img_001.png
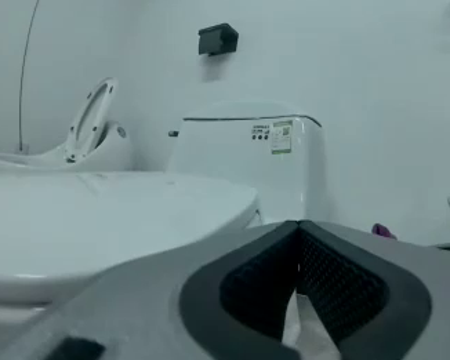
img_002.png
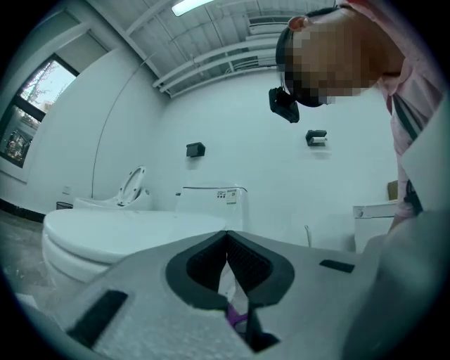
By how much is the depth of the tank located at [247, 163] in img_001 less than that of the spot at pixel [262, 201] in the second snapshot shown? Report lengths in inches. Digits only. 10.9
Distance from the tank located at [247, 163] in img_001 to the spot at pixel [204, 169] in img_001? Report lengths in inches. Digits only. 4.7
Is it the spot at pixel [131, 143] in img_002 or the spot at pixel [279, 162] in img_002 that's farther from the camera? spot at pixel [131, 143] in img_002
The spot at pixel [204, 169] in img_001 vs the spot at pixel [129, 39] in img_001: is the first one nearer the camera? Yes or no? yes
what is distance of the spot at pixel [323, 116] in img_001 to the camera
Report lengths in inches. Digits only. 25.3
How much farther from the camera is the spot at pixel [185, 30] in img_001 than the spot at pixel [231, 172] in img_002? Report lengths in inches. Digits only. 7.0
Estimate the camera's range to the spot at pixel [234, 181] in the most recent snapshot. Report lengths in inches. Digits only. 33.7
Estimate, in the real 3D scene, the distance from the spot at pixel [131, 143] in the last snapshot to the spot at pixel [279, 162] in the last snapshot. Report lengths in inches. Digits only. 74.7
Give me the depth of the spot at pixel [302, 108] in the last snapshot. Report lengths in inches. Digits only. 33.5
